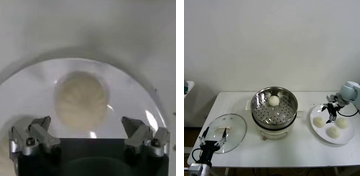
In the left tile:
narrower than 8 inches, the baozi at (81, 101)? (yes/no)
yes
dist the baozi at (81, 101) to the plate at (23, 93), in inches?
~3.6 inches
